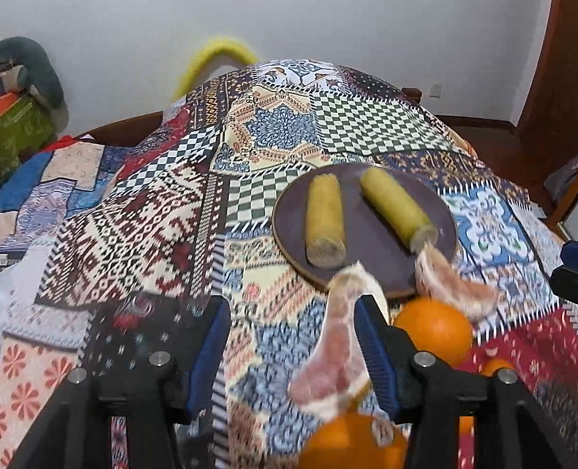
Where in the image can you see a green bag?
(1, 130)

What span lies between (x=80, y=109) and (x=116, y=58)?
1.179ft

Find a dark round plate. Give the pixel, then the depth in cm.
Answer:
(369, 245), 28.1 cm

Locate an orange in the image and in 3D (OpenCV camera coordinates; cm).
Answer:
(350, 459), at (3.2, 11.9, 11.9)

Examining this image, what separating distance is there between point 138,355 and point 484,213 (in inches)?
15.88

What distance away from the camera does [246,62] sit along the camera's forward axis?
4.027 ft

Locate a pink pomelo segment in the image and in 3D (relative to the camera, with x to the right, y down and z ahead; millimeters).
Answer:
(337, 349), at (34, 82, 195)

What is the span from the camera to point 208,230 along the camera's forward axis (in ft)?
0.975

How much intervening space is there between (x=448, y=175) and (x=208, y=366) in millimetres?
411

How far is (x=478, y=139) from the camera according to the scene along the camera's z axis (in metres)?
1.643

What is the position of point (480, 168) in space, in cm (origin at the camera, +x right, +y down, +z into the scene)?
(34.6, -11.8, 43.9)

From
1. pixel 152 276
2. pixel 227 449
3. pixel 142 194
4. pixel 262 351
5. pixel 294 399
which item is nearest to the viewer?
pixel 227 449

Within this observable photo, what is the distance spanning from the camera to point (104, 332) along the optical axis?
20.2 centimetres

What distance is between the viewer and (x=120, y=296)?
0.765 feet

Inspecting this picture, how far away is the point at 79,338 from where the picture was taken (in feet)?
0.710

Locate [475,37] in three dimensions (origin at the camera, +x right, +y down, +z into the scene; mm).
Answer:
(1136, -1199, 1222)

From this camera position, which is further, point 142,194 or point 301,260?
point 142,194

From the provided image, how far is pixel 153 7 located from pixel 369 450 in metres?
1.535

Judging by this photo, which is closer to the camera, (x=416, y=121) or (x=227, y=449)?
(x=227, y=449)

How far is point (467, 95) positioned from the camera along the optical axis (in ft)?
5.120

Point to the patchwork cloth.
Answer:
(149, 231)

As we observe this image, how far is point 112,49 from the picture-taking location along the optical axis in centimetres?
100.2
